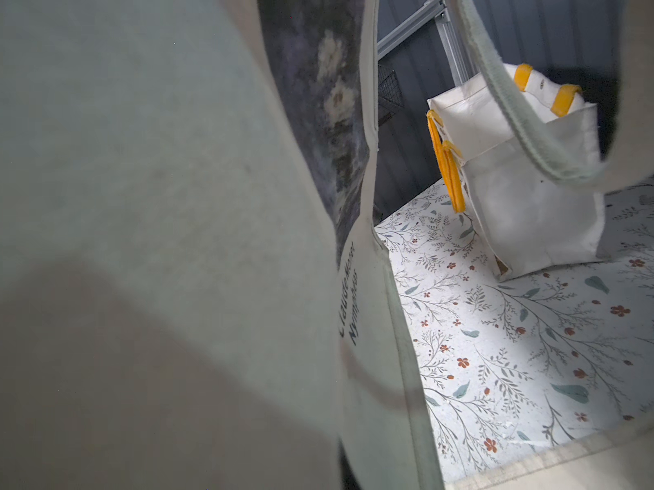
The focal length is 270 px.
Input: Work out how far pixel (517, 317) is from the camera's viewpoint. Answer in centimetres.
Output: 45.5 centimetres.
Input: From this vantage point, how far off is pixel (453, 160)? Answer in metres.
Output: Maybe 0.522 metres.
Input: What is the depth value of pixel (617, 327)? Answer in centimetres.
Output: That's 38.5 centimetres.
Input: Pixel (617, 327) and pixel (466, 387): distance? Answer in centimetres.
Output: ~19.6 centimetres
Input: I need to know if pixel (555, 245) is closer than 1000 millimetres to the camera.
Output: Yes.
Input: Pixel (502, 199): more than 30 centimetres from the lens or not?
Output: Yes.
